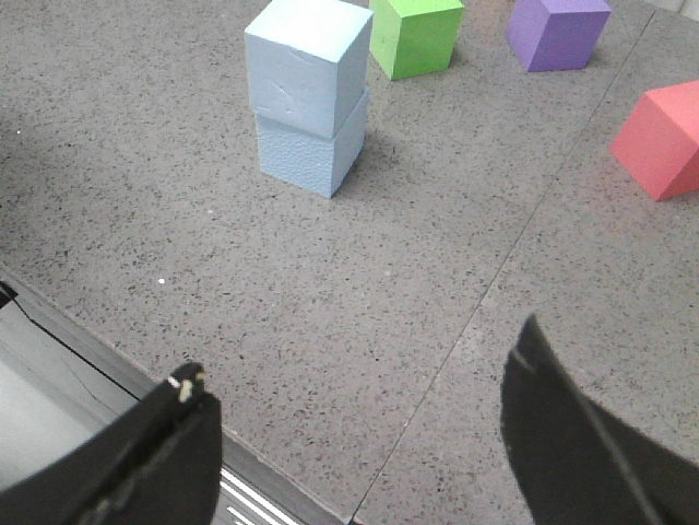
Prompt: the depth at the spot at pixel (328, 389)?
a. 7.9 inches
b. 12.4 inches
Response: b

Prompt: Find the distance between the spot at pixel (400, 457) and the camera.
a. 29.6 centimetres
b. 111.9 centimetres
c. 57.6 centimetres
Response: a

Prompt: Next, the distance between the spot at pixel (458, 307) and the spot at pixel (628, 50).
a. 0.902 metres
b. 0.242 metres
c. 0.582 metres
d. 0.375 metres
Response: d

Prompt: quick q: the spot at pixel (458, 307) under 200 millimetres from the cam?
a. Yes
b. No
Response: b

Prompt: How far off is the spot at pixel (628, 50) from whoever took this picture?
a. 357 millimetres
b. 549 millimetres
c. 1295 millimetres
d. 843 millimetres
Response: b

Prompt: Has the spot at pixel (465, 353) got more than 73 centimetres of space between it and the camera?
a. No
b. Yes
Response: a

